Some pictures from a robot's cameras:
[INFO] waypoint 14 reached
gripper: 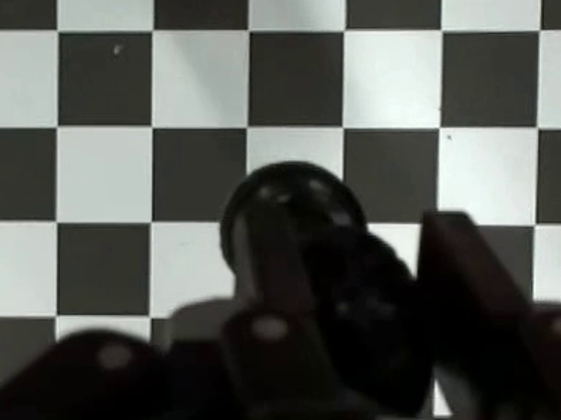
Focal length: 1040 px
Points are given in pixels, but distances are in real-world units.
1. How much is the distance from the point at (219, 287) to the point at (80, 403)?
32.6 centimetres
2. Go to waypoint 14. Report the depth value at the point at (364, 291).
16.0 centimetres
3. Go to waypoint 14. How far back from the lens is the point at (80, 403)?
10.8 centimetres
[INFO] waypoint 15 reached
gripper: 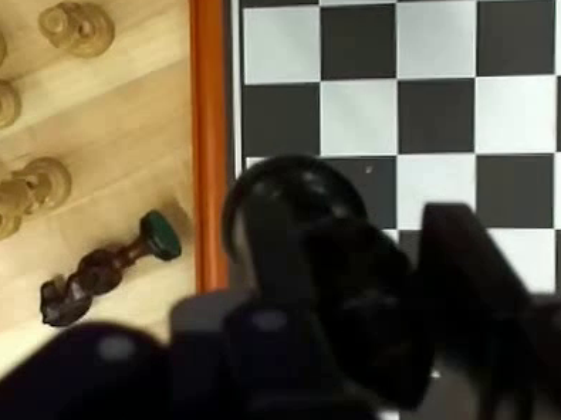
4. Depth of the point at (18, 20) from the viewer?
57.4 centimetres
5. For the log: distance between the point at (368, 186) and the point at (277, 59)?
8.3 centimetres
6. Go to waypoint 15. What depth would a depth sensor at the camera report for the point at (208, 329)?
13.1 centimetres
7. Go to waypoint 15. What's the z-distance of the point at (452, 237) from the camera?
16.3 centimetres
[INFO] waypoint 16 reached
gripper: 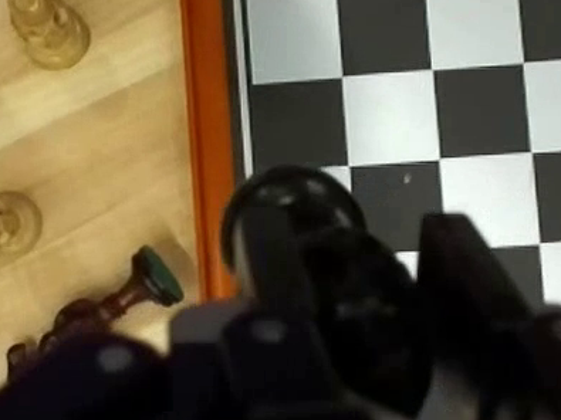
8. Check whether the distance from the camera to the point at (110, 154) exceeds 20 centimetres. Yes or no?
yes
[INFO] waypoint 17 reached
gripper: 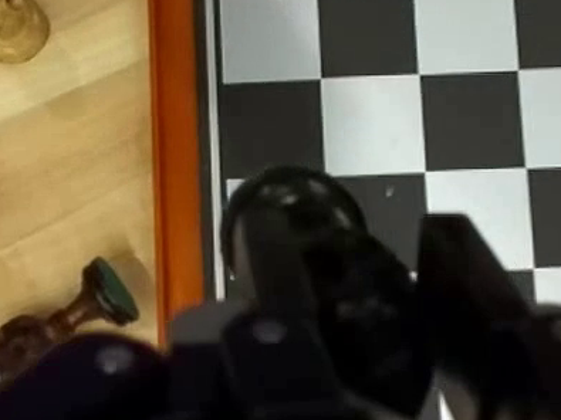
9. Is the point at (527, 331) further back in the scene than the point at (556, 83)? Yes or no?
no
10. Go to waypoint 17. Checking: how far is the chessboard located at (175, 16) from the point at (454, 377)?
29.8 centimetres
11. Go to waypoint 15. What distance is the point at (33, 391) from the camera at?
11.0 centimetres
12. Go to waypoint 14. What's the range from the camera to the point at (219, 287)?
43.4 centimetres
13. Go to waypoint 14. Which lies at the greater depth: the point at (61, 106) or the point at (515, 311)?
the point at (61, 106)
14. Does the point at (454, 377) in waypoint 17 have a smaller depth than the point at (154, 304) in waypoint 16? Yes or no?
yes
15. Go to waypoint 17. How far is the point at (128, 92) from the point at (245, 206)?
24.5 centimetres
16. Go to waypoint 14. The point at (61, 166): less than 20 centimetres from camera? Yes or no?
no
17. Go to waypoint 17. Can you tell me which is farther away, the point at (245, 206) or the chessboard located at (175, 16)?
the chessboard located at (175, 16)
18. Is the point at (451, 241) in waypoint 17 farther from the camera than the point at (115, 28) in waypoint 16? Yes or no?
no
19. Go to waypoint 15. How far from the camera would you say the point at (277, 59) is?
55.1 centimetres
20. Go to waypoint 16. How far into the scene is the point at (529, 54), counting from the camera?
46.7 centimetres
